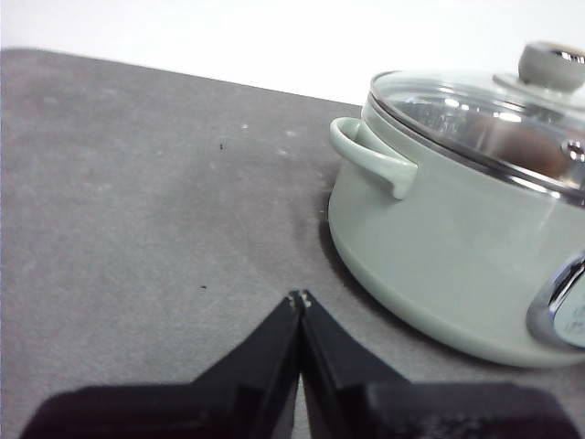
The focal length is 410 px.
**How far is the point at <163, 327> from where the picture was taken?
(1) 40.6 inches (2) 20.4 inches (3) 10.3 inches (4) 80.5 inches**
(3) 10.3 inches

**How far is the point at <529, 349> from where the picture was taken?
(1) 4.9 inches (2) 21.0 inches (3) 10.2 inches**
(3) 10.2 inches

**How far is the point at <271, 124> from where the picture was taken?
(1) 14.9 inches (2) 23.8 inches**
(2) 23.8 inches

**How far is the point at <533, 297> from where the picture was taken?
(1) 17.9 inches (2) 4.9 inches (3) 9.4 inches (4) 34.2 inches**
(3) 9.4 inches

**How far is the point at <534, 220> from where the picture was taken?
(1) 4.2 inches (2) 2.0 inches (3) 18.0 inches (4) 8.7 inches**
(4) 8.7 inches

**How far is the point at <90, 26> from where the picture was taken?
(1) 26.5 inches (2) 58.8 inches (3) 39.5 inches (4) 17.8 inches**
(1) 26.5 inches

